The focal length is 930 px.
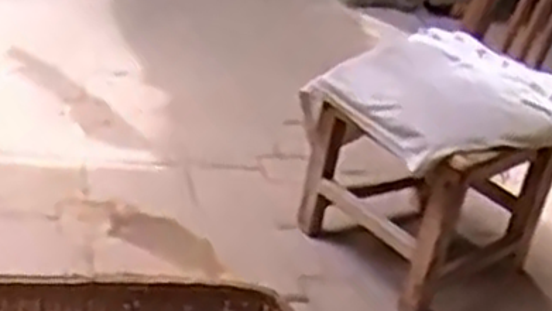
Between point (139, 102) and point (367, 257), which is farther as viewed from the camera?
point (139, 102)

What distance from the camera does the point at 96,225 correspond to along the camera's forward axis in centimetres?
168.1

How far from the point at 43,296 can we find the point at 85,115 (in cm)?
81.8

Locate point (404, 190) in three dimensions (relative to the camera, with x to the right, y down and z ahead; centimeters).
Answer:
(26.3, 7.1, 194.8)

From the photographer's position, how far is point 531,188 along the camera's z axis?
1698mm

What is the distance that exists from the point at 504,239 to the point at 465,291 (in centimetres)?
12.9

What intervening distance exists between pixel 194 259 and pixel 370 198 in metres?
0.471

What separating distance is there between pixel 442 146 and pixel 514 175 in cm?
24.2

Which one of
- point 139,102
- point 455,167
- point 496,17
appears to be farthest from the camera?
point 139,102

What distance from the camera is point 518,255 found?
179.6 cm

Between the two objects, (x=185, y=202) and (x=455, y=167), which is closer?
(x=455, y=167)

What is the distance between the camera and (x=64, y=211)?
1.684m

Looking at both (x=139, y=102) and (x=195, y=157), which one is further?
(x=139, y=102)

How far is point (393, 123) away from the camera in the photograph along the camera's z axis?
1502mm

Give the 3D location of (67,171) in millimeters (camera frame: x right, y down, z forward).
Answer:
(-413, 33, 1812)

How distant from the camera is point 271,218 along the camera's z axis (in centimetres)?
180.1

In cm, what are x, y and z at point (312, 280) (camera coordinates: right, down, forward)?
(6.0, 20.7, 156.3)

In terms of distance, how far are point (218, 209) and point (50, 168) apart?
1.127 ft

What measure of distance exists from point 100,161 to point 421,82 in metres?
0.678

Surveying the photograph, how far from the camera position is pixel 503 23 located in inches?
69.87

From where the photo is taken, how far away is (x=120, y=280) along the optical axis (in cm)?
127.3

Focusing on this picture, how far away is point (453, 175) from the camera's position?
1445mm

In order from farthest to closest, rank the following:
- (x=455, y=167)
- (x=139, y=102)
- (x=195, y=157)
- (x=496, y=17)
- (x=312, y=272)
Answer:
(x=139, y=102)
(x=195, y=157)
(x=496, y=17)
(x=312, y=272)
(x=455, y=167)
